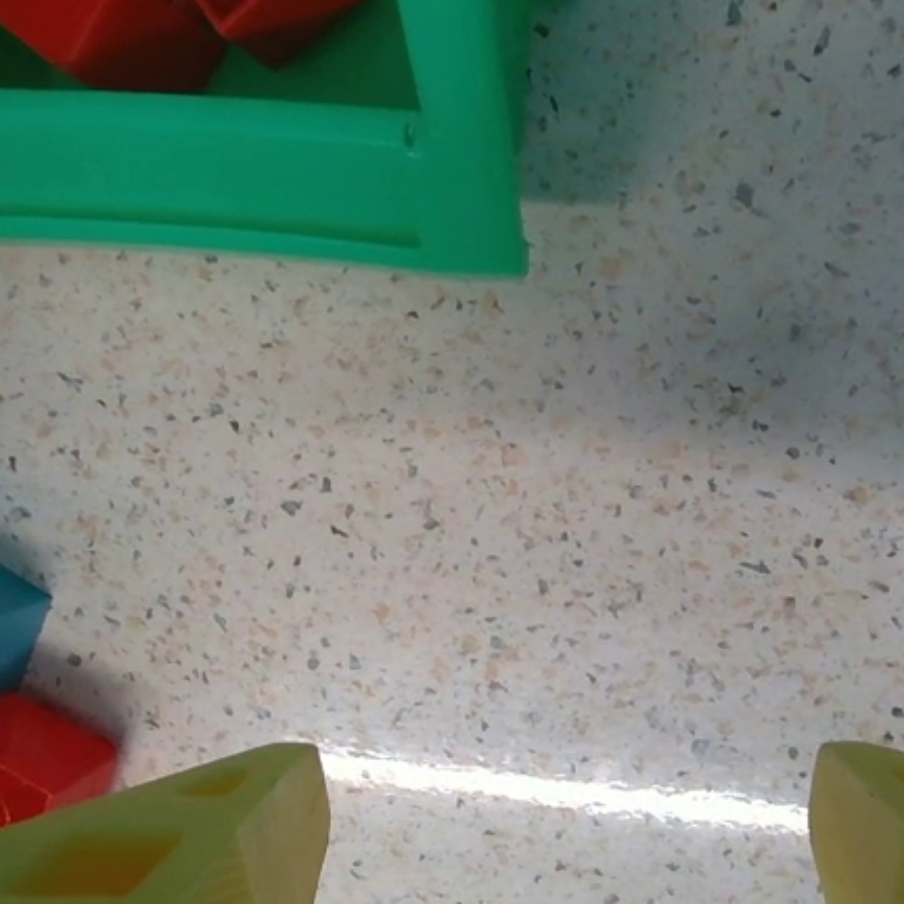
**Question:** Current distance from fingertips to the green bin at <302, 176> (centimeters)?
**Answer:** ~9.4 cm

